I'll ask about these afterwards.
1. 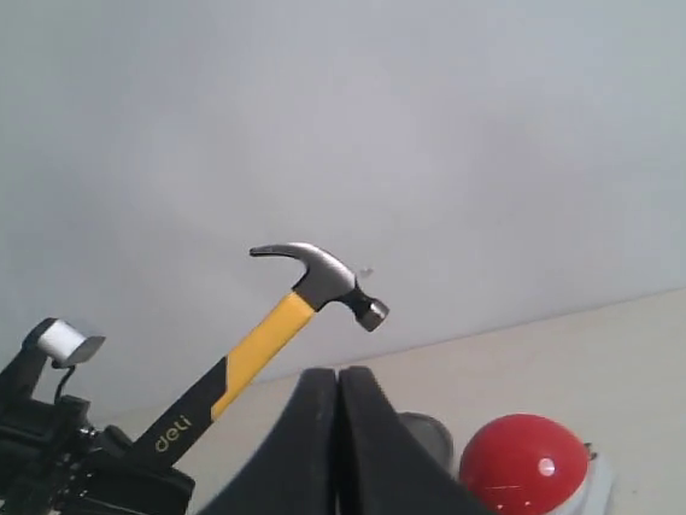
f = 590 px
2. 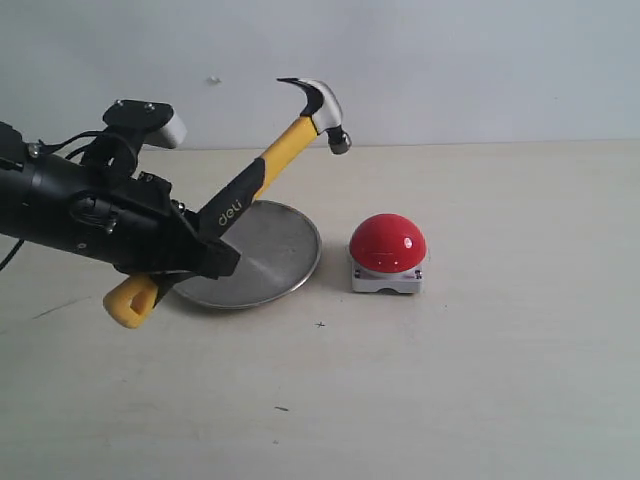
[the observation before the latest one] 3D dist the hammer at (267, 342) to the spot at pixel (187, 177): 18.8 inches
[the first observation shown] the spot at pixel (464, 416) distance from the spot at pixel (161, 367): 24.1 inches
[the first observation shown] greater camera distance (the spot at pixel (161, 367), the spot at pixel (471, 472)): the spot at pixel (161, 367)
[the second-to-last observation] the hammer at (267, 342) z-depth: 15.5 inches
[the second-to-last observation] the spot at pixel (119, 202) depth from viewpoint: 34.9 inches
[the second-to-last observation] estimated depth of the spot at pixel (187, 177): 32.0 inches
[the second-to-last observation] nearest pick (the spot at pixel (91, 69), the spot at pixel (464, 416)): the spot at pixel (464, 416)
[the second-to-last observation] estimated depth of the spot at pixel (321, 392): 4.0 inches
